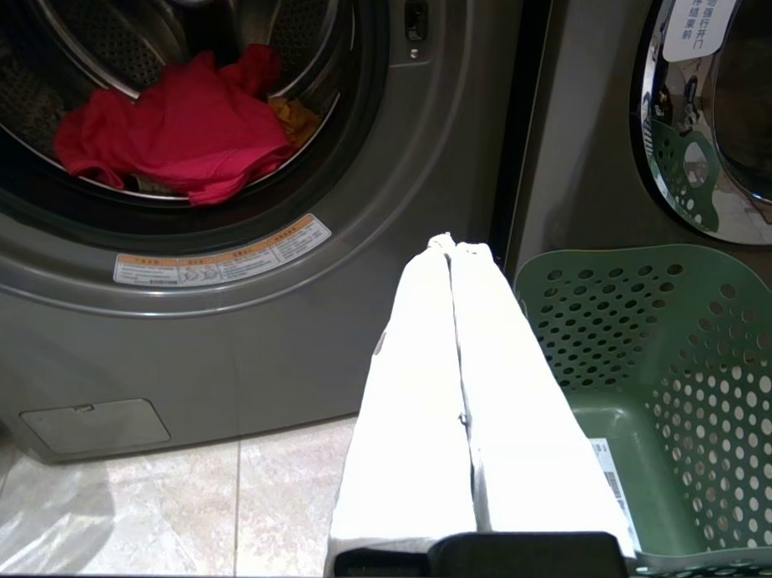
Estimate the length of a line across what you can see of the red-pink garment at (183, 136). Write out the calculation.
True size ≈ 23.0 cm
Edge pixels: (76, 175), (271, 106)
Size in the image = √((271 − 76)² + (175 − 106)²) = 207 px
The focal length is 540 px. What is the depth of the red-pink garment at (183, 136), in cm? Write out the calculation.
Distance from the camera = focal length × true size / size in the image = 540 × 23.0 / 207 = 60.0 cm
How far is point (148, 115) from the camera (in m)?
0.623
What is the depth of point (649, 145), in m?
0.552
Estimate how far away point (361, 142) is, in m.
0.551
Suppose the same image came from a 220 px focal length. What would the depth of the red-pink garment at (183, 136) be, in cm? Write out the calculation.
Distance from the camera = focal length × true size / size in the image = 220 × 23.0 / 207 = 24.4 cm
